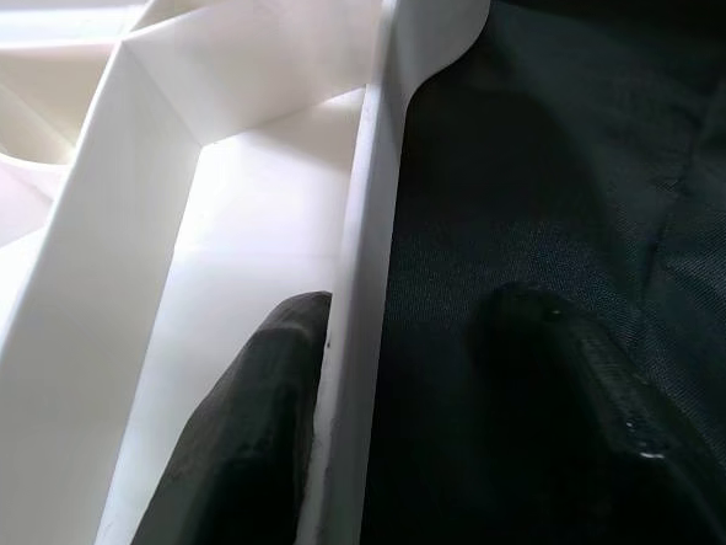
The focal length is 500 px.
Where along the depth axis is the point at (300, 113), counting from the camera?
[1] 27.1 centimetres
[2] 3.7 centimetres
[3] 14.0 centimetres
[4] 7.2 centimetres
[3]
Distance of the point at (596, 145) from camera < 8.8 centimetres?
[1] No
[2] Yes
[1]
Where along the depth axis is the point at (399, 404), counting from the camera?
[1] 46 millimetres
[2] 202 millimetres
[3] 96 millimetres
[3]
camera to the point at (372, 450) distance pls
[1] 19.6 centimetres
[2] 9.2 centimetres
[2]
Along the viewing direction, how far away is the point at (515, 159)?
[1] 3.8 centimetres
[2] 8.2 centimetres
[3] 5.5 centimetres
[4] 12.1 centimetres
[4]
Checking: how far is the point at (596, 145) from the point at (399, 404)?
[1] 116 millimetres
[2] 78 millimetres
[2]
